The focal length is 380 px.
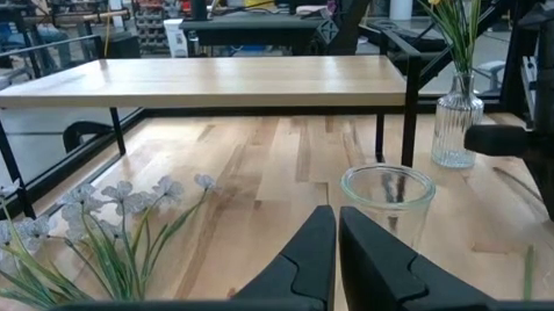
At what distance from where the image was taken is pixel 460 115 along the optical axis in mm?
497

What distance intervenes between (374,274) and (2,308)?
0.398m

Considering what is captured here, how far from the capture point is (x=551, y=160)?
34.3cm

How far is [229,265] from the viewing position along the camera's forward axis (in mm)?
383

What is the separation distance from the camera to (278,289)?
0.061 m

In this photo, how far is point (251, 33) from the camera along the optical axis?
1.222 meters

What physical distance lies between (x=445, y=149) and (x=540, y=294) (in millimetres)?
249

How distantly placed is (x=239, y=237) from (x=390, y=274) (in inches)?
14.54

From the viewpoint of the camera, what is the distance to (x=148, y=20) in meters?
3.463

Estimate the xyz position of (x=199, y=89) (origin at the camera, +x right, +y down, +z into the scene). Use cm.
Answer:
(-9.8, -8.4, 48.7)

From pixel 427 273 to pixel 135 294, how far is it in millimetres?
333

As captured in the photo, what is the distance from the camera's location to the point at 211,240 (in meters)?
0.417

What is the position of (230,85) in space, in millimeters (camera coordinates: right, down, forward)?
(-61, -94, 510)

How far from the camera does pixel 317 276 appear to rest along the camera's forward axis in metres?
0.065

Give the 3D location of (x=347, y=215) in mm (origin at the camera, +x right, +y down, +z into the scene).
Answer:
(18, 15, 96)

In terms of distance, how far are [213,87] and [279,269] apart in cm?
45.3

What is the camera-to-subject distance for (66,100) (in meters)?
0.490
